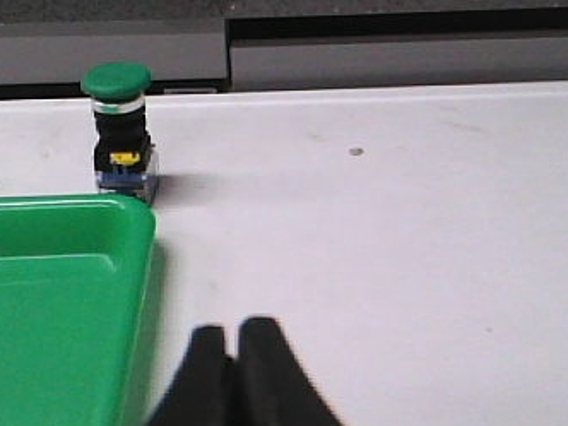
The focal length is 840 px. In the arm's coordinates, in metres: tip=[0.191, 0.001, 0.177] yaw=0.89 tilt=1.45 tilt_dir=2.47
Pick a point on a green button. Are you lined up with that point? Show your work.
Green button: pixel (117, 125)
Going straight down, the gripper lands: below the image
Offset right in the image ≈ -0.072 m
Offset up in the image ≈ 0.324 m
Image right, in the arm's axes = (cos(yaw), sin(yaw)) = (cos(0.89), sin(0.89)) = (0.629, 0.777)
Image up, in the arm's axes = (-sin(yaw), cos(yaw)) = (-0.777, 0.629)
Move = offset right × image right + offset up × image up = -0.072 × (0.629, 0.777) + 0.324 × (-0.777, 0.629) = (-0.297, 0.148) m
New position = tip + move = (0.191, 0.001) + (-0.297, 0.148) = (-0.106, 0.149) m
Distance to move = √((-0.297)² + 0.148²) = 0.332 m
Lined up (within 0.02 m)? 0.332 ≥ 0.02, so no
